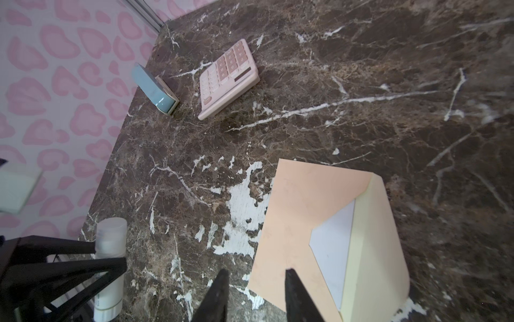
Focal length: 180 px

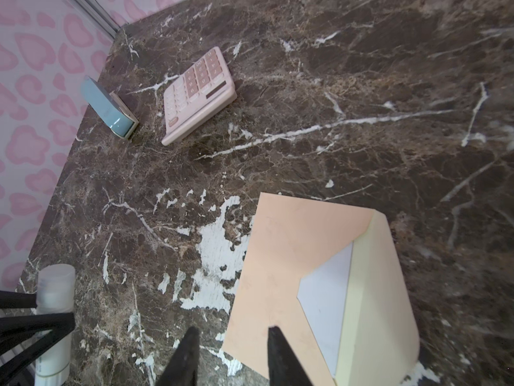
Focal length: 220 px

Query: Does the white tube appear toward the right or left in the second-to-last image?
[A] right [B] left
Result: B
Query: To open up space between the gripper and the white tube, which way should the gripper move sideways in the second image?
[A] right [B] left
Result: A
